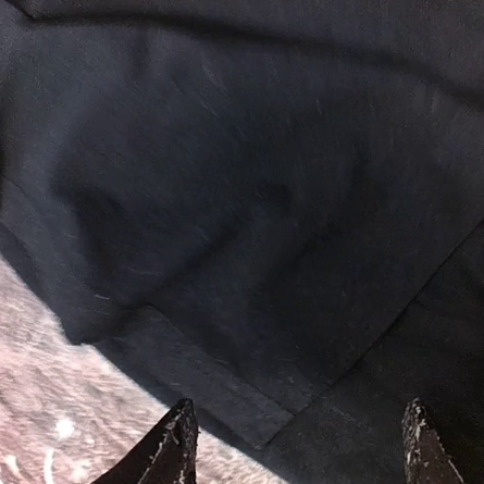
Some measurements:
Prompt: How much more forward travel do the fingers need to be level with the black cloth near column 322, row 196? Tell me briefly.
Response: 1.7 inches or so.

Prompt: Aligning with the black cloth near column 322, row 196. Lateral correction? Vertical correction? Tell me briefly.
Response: Correction is 0.3 inches to the right and 1.9 inches up.

